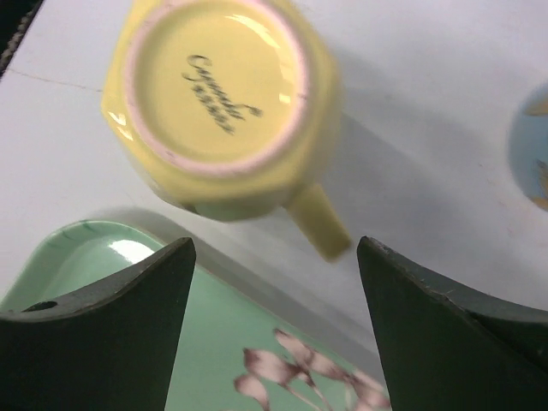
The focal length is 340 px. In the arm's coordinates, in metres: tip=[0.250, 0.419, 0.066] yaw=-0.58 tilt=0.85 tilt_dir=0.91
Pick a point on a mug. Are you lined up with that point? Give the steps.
Mug: pixel (221, 102)
Where the gripper would land if lowered straight down: (268, 232)
Offset right in the picture ≈ -0.017 m
Offset up in the picture ≈ 0.046 m
Picture right, in the arm's axes = (cos(yaw), sin(yaw)) = (cos(-0.58), sin(-0.58)) = (0.836, -0.548)
Picture up, in the arm's axes = (-sin(yaw), cos(yaw)) = (0.548, 0.836)
Move = offset right * picture right + offset up * picture up = -0.017 * (0.836, -0.548) + 0.046 * (0.548, 0.836) = (0.011, 0.048) m
Target = tip + move = (0.250, 0.419) + (0.011, 0.048) = (0.261, 0.467) m
Length of the move = sqrt(0.011^2 + 0.048^2) = 0.049 m
Lined up (within 0.02 m)? 0.049 >= 0.02, so no
